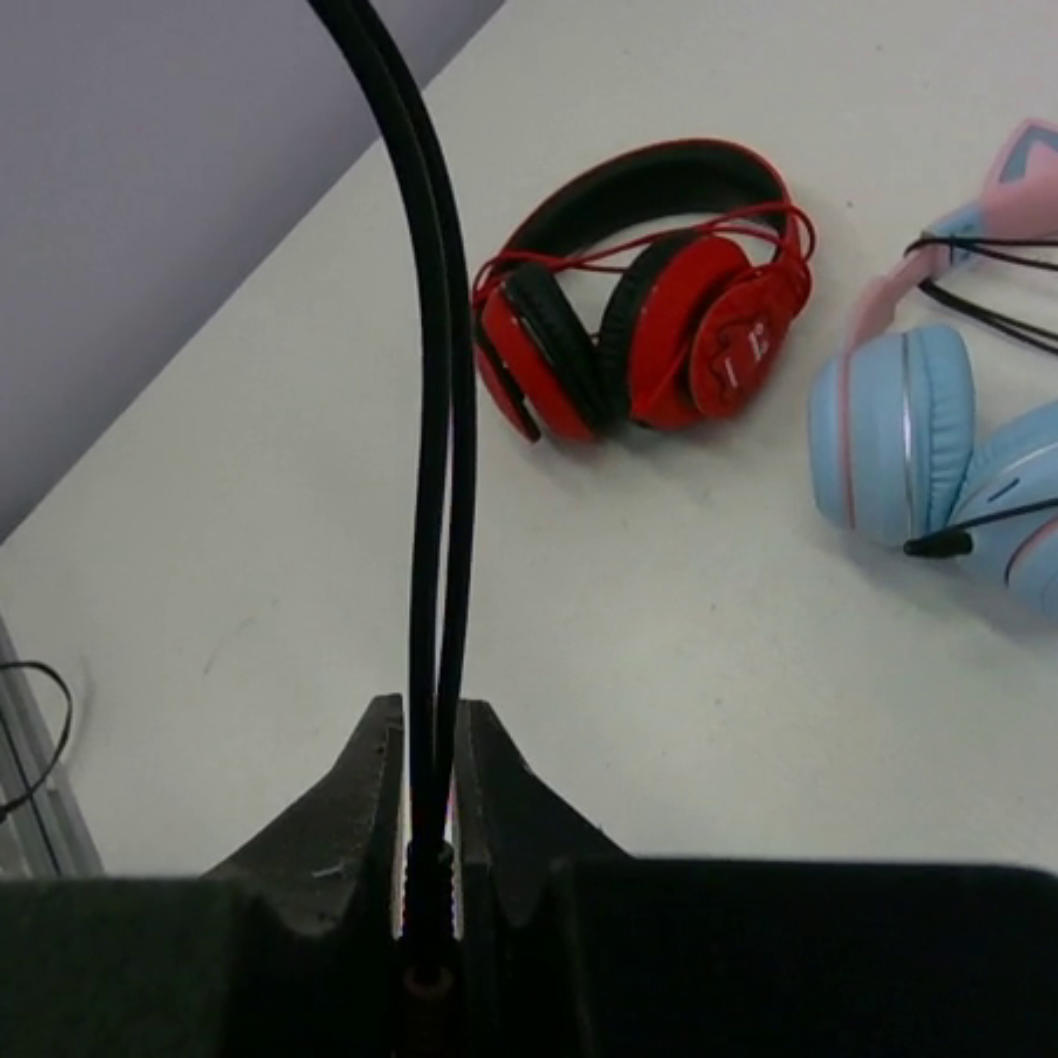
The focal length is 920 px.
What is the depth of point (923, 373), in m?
0.319
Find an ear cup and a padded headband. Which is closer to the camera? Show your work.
Ear cup: pixel (890, 434), depth ~ 31.9 cm
Padded headband: pixel (677, 176), depth ~ 49.0 cm
Comparison: 31.9 < 49.0
Closer: ear cup
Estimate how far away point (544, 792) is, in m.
0.103
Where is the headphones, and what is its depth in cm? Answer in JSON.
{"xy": [698, 317], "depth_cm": 38.6}
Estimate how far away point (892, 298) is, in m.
0.393
